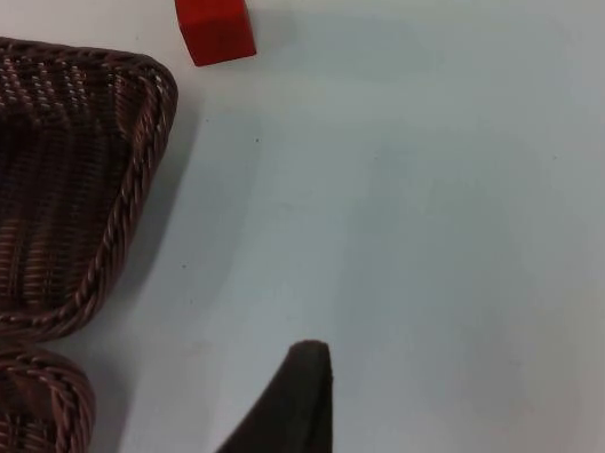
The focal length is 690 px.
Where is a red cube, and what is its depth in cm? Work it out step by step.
Pixel: (214, 18)
Opposite edges: (178, 22), (245, 8)
Size in pixels = √((245 - 178)² + (22 - 8)²) = 68 px
Physical size ≈ 4.9 cm
Distance = focal length × physical size / size in pixels = 690 × 4.9 / 68 = 49.7 cm
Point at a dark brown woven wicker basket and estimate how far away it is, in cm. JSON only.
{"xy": [86, 114], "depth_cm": 49.4}
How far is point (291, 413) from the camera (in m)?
0.090
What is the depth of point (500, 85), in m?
0.525
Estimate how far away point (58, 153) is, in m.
0.495
